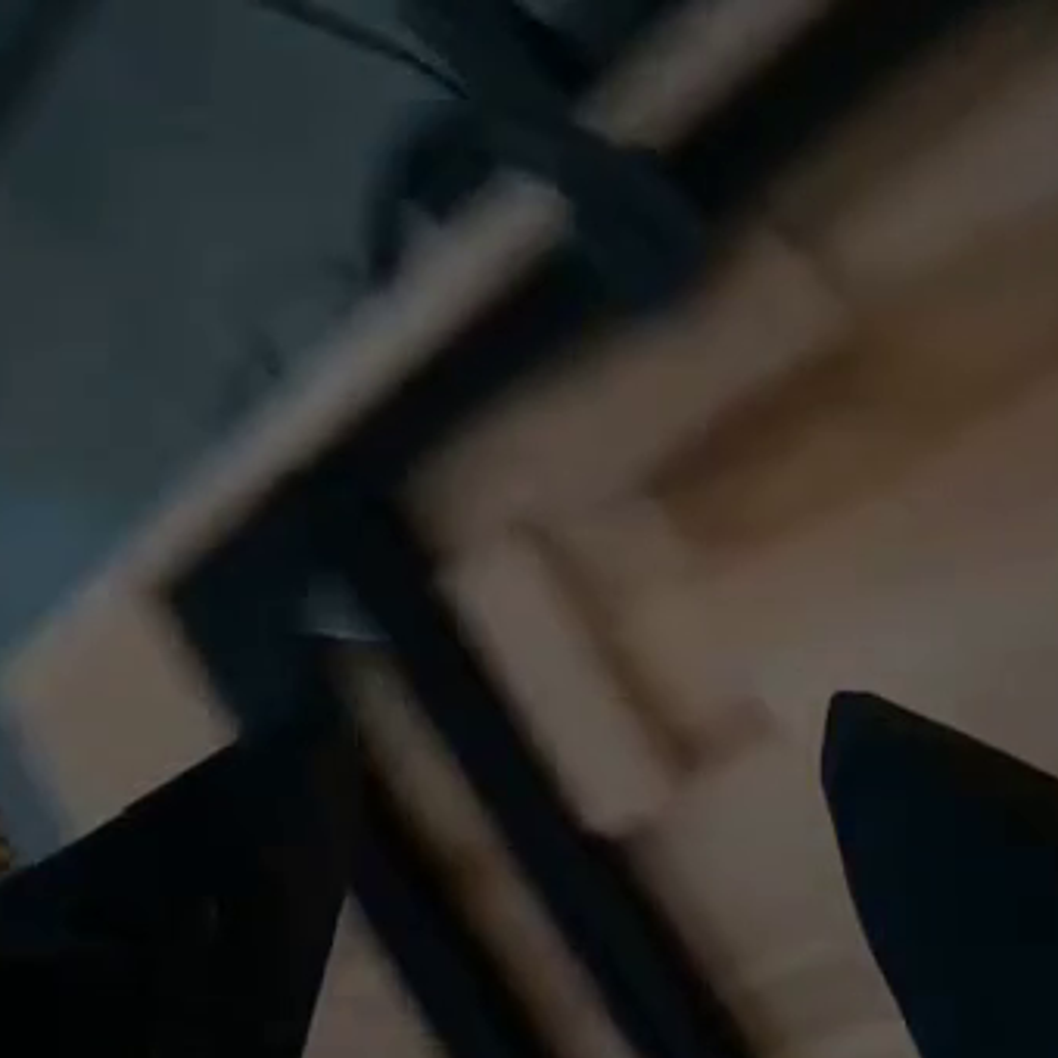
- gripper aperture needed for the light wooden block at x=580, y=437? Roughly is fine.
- 33 mm
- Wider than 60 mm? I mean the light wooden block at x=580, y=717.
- No
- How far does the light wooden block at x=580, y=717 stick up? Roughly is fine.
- 16 mm
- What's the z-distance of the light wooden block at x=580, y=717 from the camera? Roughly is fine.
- 250 mm
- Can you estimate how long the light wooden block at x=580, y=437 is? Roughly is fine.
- 118 mm
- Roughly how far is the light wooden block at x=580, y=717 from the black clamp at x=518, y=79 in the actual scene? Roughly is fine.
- 145 mm
